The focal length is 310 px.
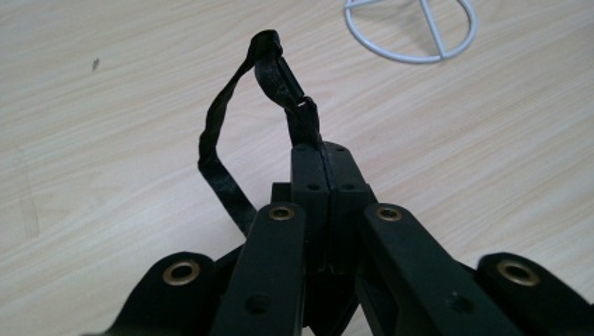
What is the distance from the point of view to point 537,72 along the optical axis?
29.9cm

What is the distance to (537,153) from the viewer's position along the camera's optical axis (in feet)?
0.85

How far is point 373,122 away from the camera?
0.27 meters

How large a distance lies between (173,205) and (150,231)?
0.03m

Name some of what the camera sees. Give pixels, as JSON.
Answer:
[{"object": "black strap", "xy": [217, 132]}]

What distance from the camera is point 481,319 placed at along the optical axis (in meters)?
0.05

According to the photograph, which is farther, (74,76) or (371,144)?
(74,76)

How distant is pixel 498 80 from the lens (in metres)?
0.29

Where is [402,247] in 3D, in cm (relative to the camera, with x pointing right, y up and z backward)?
(2.3, -1.7, -6.5)

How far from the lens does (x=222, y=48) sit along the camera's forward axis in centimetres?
31.2

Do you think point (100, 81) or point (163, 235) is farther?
point (100, 81)

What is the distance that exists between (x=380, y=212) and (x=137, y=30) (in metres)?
0.35

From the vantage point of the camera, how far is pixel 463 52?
12.19 inches

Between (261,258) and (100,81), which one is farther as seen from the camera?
(100,81)

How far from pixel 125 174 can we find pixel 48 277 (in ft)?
0.29

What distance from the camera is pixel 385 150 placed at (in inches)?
10.25

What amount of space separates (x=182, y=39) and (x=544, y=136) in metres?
0.36

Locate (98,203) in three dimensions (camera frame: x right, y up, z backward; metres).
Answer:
(-0.158, -0.028, -0.241)
